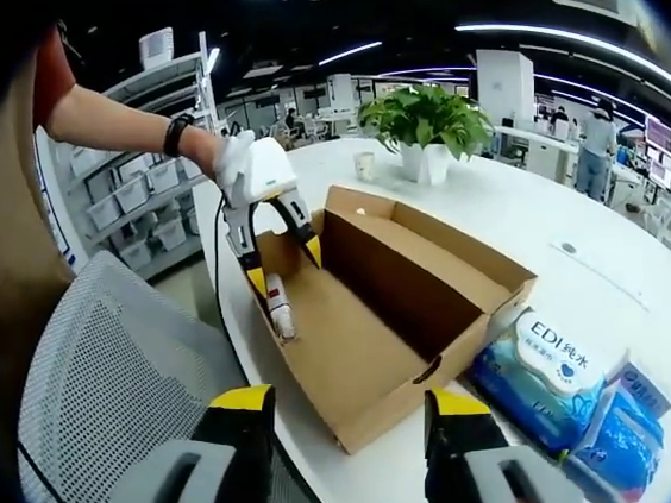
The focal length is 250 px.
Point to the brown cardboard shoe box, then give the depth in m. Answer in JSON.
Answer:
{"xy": [409, 287], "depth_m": 0.261}

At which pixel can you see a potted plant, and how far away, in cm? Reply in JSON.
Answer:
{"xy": [427, 126], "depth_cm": 52.9}

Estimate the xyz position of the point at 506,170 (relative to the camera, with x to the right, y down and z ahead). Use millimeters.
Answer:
(690, -350, 820)

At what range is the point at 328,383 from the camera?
0.769 feet

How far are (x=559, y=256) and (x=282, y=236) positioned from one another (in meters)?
0.515

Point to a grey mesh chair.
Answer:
(113, 382)

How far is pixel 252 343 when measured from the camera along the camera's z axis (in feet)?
0.984

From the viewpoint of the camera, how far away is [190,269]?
2002mm

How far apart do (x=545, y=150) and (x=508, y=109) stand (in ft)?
7.810

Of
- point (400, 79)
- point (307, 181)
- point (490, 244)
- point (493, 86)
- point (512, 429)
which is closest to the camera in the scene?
point (512, 429)

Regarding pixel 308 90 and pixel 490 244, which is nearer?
pixel 490 244

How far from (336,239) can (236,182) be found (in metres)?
0.192

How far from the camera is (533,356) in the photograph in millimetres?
152

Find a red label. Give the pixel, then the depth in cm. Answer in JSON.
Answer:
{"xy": [278, 303], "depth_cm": 31.3}

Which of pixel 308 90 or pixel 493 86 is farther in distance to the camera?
pixel 308 90

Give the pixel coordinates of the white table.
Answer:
[576,251]

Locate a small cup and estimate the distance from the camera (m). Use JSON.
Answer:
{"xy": [365, 165], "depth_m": 0.759}

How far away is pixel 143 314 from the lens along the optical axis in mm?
198

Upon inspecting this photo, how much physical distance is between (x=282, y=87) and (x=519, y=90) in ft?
17.588

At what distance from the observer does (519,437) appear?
0.138 meters

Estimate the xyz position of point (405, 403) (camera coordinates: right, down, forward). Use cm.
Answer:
(5.2, 11.6, 16.1)

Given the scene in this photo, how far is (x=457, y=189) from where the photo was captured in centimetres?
64.7

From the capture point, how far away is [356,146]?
4.473ft
